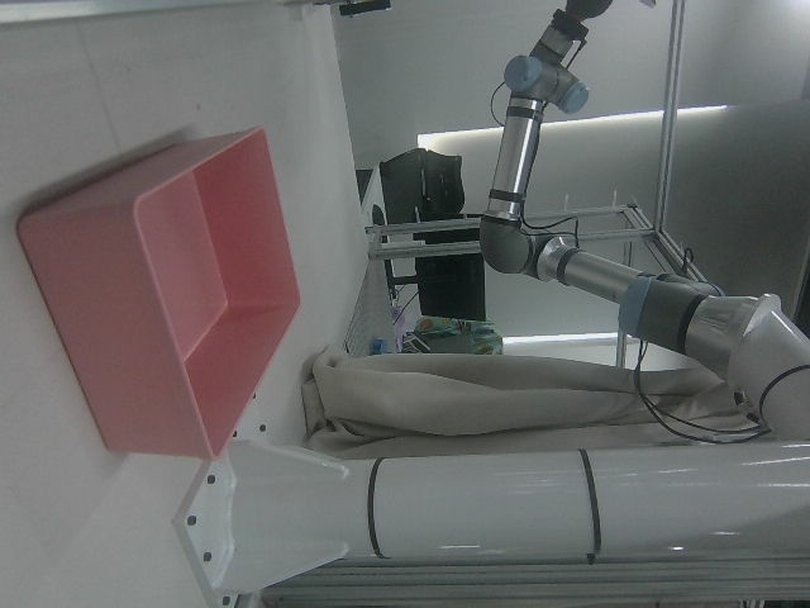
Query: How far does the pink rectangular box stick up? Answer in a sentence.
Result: In this pose, the height of the pink rectangular box is 3.9 inches.
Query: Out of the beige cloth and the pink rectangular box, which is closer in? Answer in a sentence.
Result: In this photo, of the beige cloth and the pink rectangular box, the one closer to the camera is the pink rectangular box.
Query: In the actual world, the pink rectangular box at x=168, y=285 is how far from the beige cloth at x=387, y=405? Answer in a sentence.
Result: In the real scene, the pink rectangular box at x=168, y=285 and the beige cloth at x=387, y=405 are separated by 20.5 inches, point to point.
